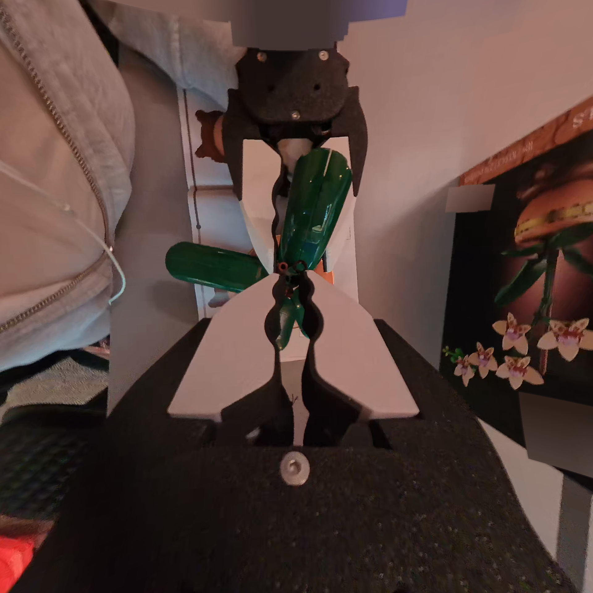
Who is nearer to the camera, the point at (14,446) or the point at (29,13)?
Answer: The point at (29,13)
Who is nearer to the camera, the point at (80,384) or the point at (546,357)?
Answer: The point at (546,357)
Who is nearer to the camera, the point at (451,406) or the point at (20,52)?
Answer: The point at (451,406)
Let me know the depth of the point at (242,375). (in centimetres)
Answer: 7.2 cm
